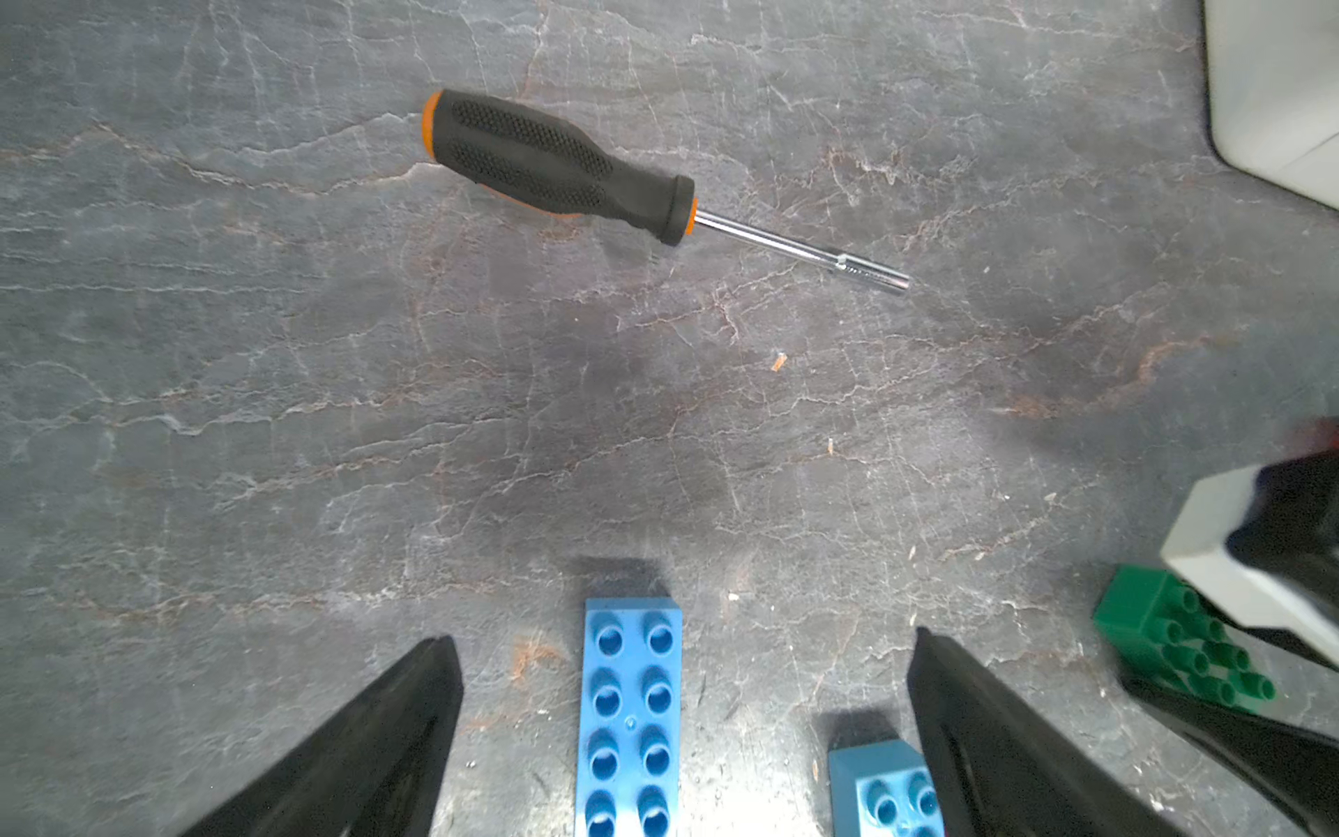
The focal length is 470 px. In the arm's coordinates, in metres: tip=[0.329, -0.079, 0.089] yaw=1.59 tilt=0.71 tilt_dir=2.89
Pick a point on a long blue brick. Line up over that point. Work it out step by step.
Long blue brick: at (630, 717)
Spot straight below the gripper: (637, 615)
Offset right in the image ≈ -0.003 m
Offset up in the image ≈ -0.029 m
Image right, in the arm's axes = (cos(yaw), sin(yaw)) = (cos(1.59), sin(1.59)) = (-0.019, 1.000)
Image up, in the arm's axes = (-sin(yaw), cos(yaw)) = (-1.000, -0.019)
Move = offset right × image right + offset up × image up = -0.003 × (-0.019, 1.000) + (-0.029) × (-1.000, -0.019) = (0.029, -0.002) m
Target = tip + move = (0.329, -0.079) + (0.029, -0.002) = (0.358, -0.081) m
Distance to move = √(0.029² + (-0.002)²) = 0.029 m
Lined up before the move (within 0.02 m)? 0.029 ≥ 0.02, so no
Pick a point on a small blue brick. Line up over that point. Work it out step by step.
Small blue brick: at (881, 794)
Spot straight below the gripper: (637, 615)
Offset right in the image ≈ 0.082 m
Offset up in the image ≈ -0.057 m
Image right, in the arm's axes = (cos(yaw), sin(yaw)) = (cos(1.59), sin(1.59)) = (-0.019, 1.000)
Image up, in the arm's axes = (-sin(yaw), cos(yaw)) = (-1.000, -0.019)
Move = offset right × image right + offset up × image up = 0.082 × (-0.019, 1.000) + (-0.057) × (-1.000, -0.019) = (0.055, 0.083) m
Target = tip + move = (0.329, -0.079) + (0.055, 0.083) = (0.384, 0.004) m
Distance to move = √(0.055² + 0.083²) = 0.100 m
Lined up before the move (within 0.02 m)? 0.100 ≥ 0.02, so no
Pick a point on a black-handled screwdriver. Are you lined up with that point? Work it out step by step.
Black-handled screwdriver: at (558, 162)
Spot straight below the gripper: (637, 615)
Offset right in the image ≈ -0.031 m
Offset up in the image ≈ 0.139 m
Image right, in the arm's axes = (cos(yaw), sin(yaw)) = (cos(1.59), sin(1.59)) = (-0.019, 1.000)
Image up, in the arm's axes = (-sin(yaw), cos(yaw)) = (-1.000, -0.019)
Move = offset right × image right + offset up × image up = -0.031 × (-0.019, 1.000) + 0.139 × (-1.000, -0.019) = (-0.138, -0.034) m
Target = tip + move = (0.329, -0.079) + (-0.138, -0.034) = (0.191, -0.113) m
Distance to move = √((-0.138)² + (-0.034)²) = 0.142 m
Lined up (within 0.02 m)? 0.142 ≥ 0.02, so no
